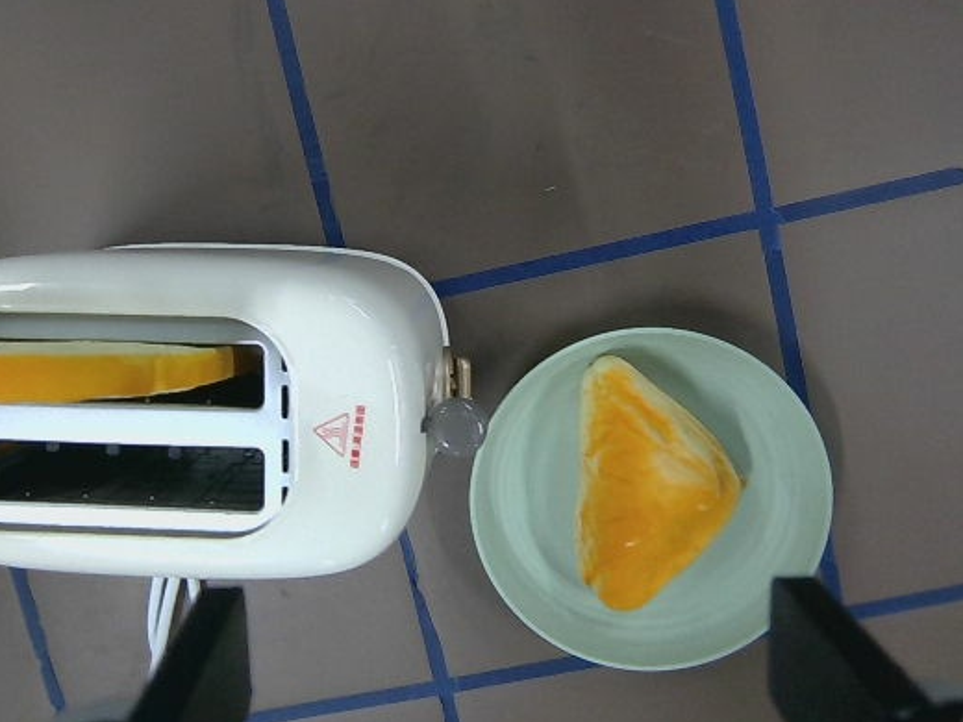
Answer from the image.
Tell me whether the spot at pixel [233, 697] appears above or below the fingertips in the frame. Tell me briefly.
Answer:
The spot at pixel [233, 697] appears below the fingertips in the frame.
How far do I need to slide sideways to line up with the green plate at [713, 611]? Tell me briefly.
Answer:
Looks like 14.6 cm right.
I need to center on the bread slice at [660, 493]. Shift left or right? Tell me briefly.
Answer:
Hmm, right.
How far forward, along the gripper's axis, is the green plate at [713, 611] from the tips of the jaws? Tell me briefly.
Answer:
Roughly 32.2 cm.
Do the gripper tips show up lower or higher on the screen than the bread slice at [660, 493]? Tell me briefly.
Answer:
The gripper tips are lower in the image.
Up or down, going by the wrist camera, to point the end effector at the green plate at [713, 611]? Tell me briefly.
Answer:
Needs to go down.
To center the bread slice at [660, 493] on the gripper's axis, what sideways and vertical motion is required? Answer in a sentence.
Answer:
Go 10.2 cm right and 8.0 cm down.
